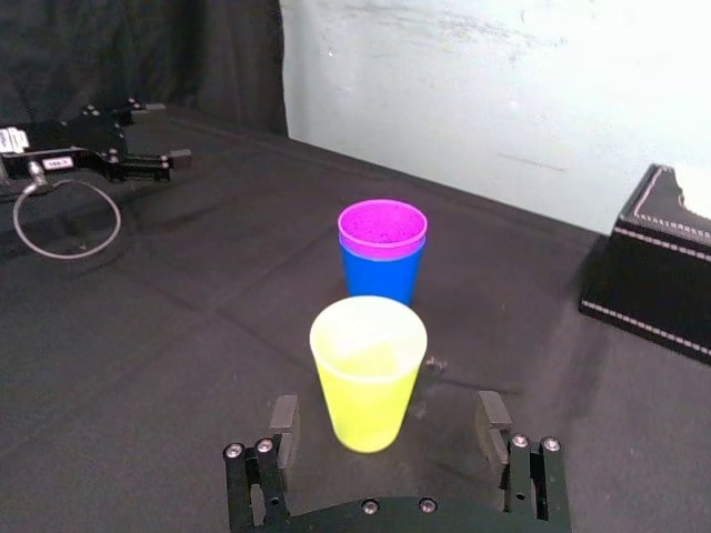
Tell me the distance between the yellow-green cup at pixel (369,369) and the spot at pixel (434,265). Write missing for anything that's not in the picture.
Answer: About 17.2 cm apart.
